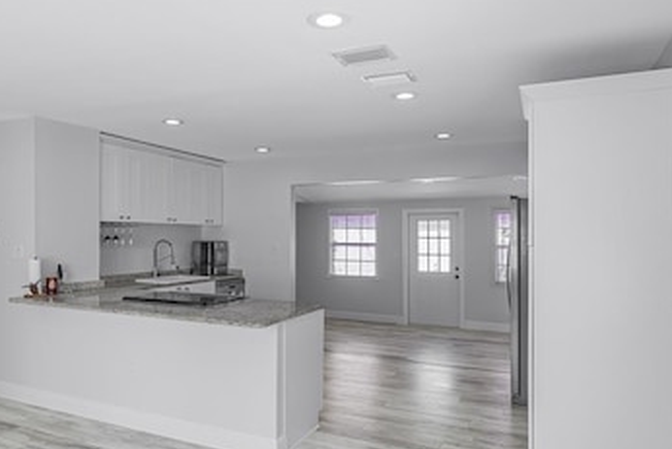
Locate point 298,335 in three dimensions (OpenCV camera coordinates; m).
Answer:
(-0.26, 0.75, 3.71)

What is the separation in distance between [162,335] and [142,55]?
1.82 m

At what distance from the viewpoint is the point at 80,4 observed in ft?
8.29

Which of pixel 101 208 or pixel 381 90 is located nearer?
pixel 381 90

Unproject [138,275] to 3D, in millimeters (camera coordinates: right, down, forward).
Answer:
(-2272, 592, 6315)

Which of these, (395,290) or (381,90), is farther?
(395,290)

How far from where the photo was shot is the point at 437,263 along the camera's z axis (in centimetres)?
947

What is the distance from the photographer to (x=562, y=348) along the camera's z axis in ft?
9.32

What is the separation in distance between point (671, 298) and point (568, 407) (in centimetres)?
70

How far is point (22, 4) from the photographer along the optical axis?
98.8 inches

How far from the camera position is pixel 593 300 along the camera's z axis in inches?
110

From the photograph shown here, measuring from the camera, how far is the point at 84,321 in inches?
164

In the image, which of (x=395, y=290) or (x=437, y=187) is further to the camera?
(x=395, y=290)

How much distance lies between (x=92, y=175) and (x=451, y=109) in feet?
10.5

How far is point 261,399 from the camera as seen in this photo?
136 inches

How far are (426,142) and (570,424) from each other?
12.1 ft

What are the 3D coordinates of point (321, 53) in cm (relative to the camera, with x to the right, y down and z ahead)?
(-9, -90, 318)

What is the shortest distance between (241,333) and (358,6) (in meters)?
2.02

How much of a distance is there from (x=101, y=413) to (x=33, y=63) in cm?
245

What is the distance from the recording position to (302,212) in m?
10.4

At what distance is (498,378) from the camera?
225 inches

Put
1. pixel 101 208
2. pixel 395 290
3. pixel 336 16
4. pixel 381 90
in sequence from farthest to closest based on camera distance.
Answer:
pixel 395 290 > pixel 101 208 > pixel 381 90 > pixel 336 16

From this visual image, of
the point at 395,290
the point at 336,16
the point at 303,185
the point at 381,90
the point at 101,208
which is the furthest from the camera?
the point at 395,290
